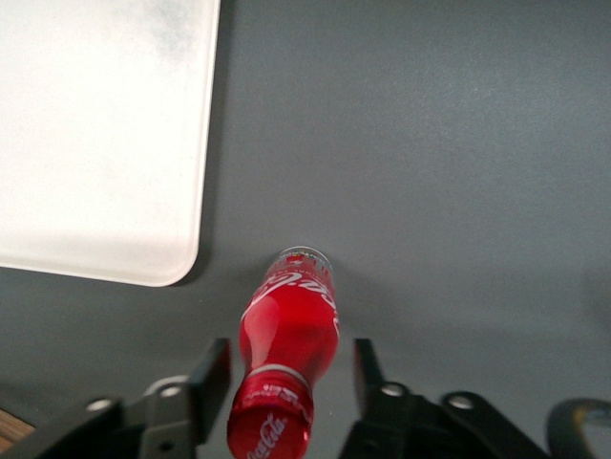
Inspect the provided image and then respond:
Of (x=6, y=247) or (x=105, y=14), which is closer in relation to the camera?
(x=105, y=14)

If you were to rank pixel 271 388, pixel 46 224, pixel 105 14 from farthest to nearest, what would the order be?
pixel 46 224 > pixel 105 14 > pixel 271 388

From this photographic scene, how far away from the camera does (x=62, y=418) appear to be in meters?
0.097

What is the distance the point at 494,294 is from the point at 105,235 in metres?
0.317

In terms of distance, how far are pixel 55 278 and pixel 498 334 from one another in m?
0.369

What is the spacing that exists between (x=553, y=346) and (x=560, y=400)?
0.162 ft

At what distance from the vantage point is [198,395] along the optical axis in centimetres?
11.5

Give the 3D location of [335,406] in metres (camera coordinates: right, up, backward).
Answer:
(0.022, -0.151, -0.313)

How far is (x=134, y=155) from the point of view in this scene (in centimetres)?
28.4

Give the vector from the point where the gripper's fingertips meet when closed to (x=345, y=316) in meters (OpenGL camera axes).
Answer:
(0.038, -0.018, -0.147)

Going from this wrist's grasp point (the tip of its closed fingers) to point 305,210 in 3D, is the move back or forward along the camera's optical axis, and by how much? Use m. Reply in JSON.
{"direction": "forward", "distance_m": 0.135}

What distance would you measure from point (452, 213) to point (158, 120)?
24.0 cm

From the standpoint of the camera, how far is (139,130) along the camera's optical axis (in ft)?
0.925

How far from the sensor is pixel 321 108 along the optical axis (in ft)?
0.916

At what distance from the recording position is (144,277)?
0.296m

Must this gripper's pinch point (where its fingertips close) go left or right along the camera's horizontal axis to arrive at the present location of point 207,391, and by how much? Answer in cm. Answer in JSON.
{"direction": "left", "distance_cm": 2.5}

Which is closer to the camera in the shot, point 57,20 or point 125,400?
point 57,20

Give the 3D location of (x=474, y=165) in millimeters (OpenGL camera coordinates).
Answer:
(128, 50, -284)

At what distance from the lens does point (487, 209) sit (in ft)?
0.946

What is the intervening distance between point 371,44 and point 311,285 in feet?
0.619

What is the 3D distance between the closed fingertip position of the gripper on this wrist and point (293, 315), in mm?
20

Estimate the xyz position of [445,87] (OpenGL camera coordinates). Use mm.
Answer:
(102, 107, -276)

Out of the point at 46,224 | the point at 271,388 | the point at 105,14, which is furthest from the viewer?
the point at 46,224

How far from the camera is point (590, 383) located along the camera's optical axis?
308 mm

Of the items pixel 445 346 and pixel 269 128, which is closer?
pixel 269 128

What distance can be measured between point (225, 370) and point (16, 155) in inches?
10.46

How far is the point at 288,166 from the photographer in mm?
285
